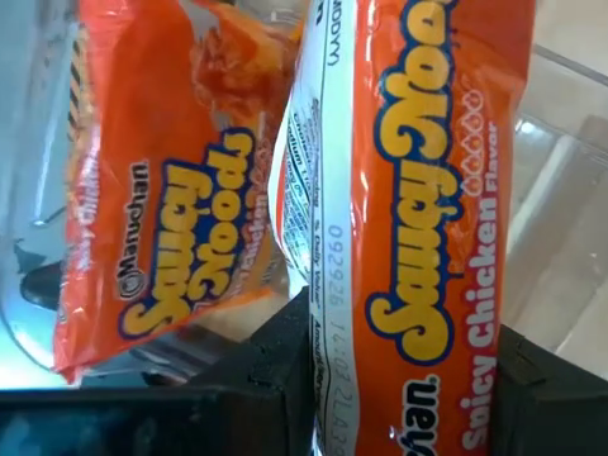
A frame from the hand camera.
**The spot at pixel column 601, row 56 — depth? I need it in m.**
About 0.181 meters.

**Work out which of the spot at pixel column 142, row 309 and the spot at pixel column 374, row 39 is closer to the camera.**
It's the spot at pixel column 374, row 39.

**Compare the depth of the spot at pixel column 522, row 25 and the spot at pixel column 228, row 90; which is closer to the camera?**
The spot at pixel column 522, row 25.

